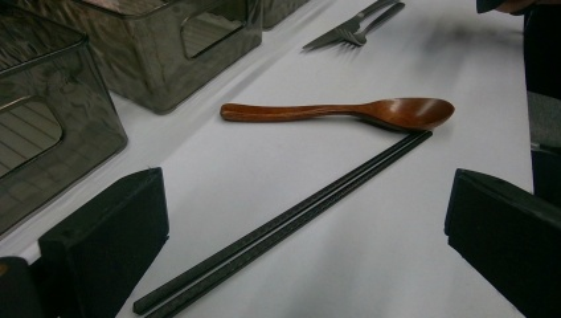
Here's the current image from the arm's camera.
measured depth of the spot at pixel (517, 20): 0.41 metres.
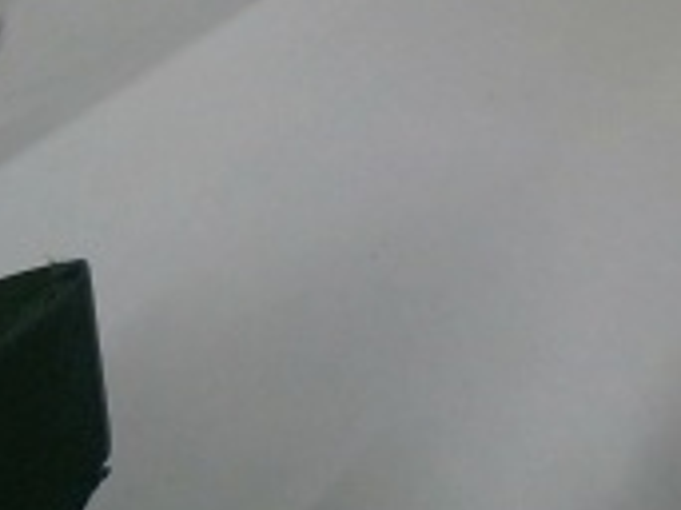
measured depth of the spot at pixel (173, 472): 0.13 metres.
